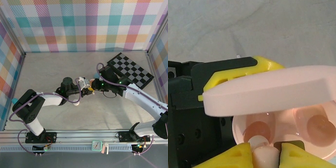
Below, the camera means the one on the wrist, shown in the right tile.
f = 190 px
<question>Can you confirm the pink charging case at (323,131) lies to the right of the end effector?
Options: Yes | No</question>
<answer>Yes</answer>
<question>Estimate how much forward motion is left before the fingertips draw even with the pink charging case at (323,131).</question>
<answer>0.007 m</answer>
